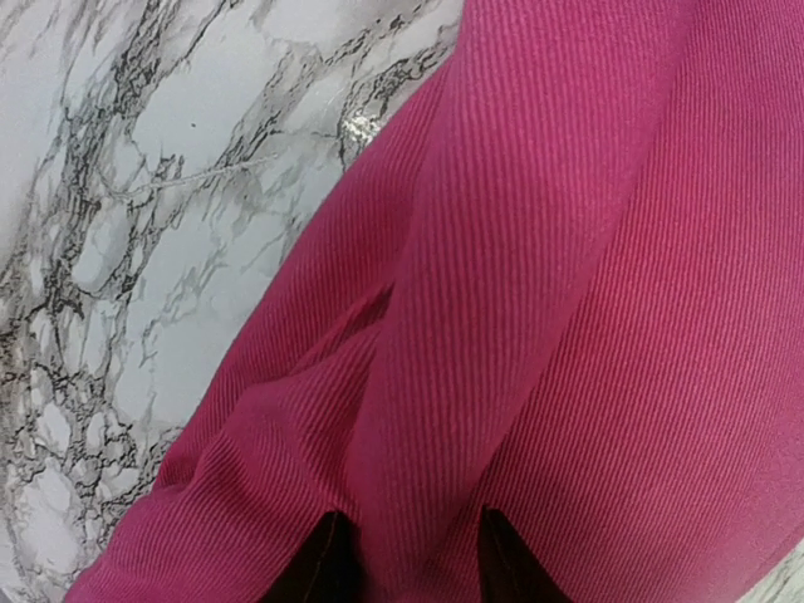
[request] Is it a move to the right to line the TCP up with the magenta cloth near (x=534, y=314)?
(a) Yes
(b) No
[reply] a
